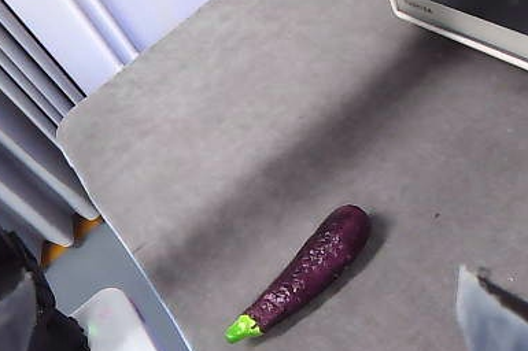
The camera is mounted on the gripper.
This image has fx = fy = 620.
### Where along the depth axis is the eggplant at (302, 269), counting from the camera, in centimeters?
55.5 centimeters, roughly.

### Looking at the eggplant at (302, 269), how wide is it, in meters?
Somewhere near 0.037 meters.

